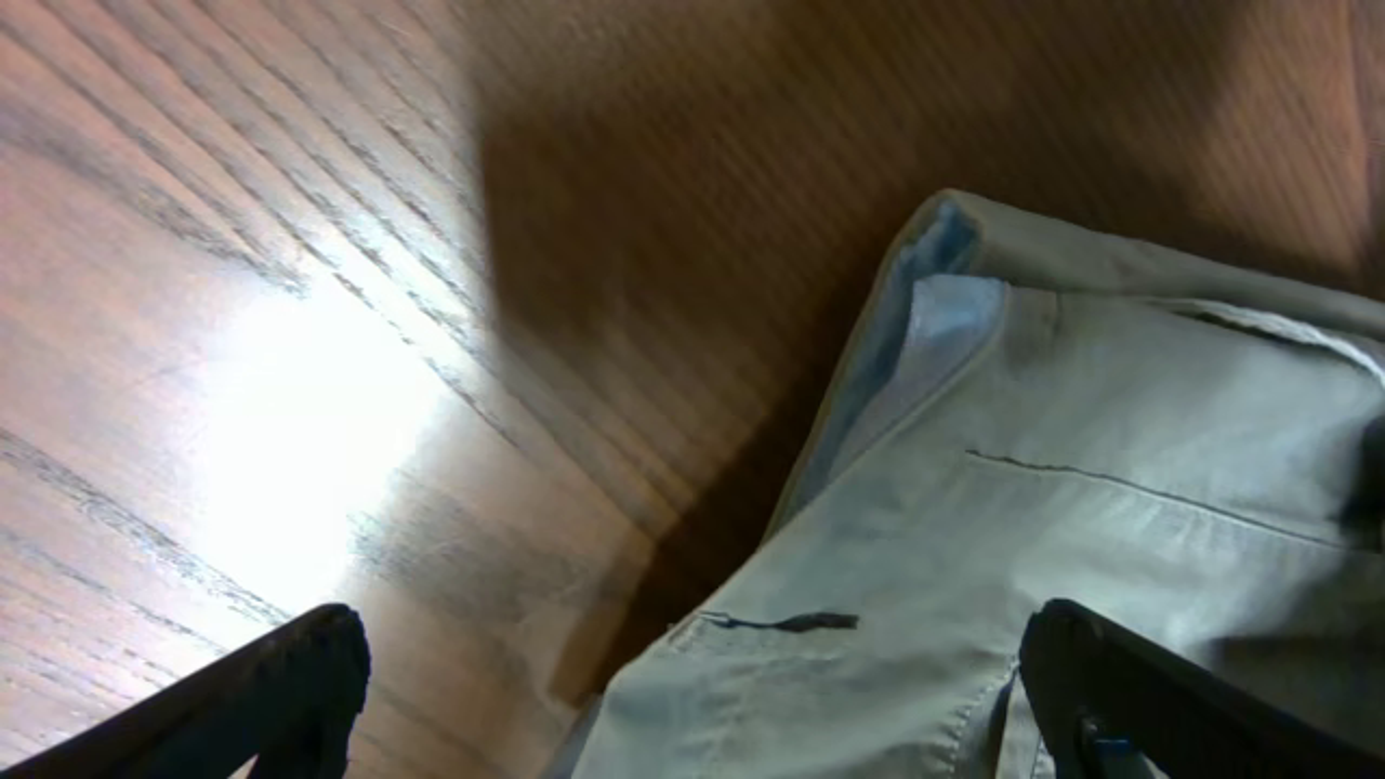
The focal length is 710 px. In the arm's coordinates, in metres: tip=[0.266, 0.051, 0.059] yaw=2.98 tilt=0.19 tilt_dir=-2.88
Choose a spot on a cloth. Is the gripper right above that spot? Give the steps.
Cloth: at (1104, 407)
Spot straight below the gripper: (638, 419)
Gap right in the image ~ 0.118 m
Gap up in the image ~ -0.002 m
Image right, in the arm's axes = (cos(yaw), sin(yaw)) = (cos(2.98), sin(2.98)) = (-0.987, 0.161)
Image up, in the arm's axes = (-sin(yaw), cos(yaw)) = (-0.161, -0.987)
Move = gap right * image right + gap up * image up = 0.118 * (-0.987, 0.161) + (-0.002) * (-0.161, -0.987) = (-0.116, 0.021) m
Goal = tip + move = (0.266, 0.051) + (-0.116, 0.021) = (0.150, 0.072) m
Distance to move = sqrt((-0.116)**2 + 0.021**2) = 0.118 m
Lined up (within 0.02 m)? 0.118 >= 0.02, so no
